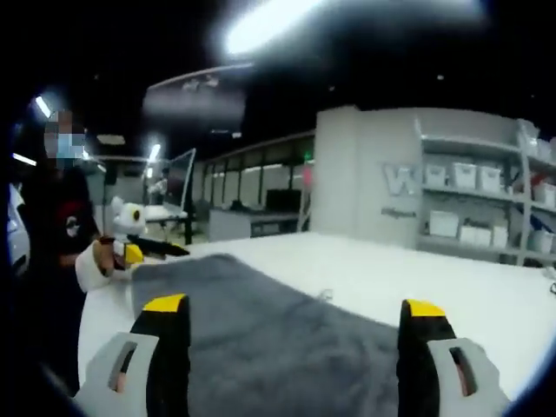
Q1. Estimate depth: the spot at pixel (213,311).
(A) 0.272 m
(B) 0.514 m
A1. A

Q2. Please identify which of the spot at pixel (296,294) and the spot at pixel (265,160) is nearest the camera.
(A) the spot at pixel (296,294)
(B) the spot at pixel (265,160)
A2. A

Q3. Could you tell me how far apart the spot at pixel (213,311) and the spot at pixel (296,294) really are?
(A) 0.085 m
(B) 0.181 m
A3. B

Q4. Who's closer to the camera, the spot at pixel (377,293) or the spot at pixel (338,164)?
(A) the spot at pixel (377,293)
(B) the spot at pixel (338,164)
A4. A

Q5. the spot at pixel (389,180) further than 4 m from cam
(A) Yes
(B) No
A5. B

